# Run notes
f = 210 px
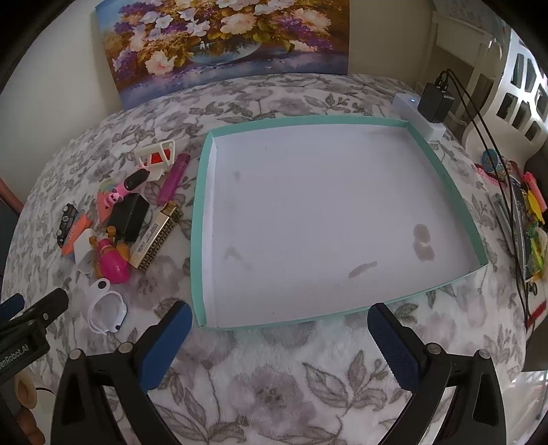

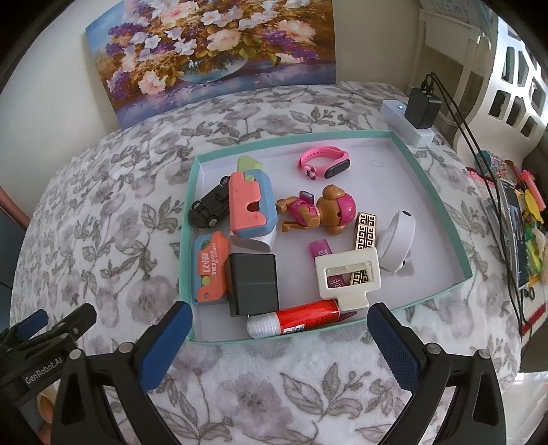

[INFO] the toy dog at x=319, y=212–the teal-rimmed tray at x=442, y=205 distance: 6.2 inches
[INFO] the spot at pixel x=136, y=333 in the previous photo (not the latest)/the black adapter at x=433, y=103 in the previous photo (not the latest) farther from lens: the black adapter at x=433, y=103 in the previous photo (not the latest)
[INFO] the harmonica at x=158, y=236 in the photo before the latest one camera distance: 7.5 inches
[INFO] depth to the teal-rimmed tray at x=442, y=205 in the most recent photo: 7.5 inches
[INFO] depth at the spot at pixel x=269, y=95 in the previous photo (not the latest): 12.6 inches
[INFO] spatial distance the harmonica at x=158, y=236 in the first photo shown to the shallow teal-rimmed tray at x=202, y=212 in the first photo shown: 2.1 inches
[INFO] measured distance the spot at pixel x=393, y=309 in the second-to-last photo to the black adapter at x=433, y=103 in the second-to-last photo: 12.9 inches
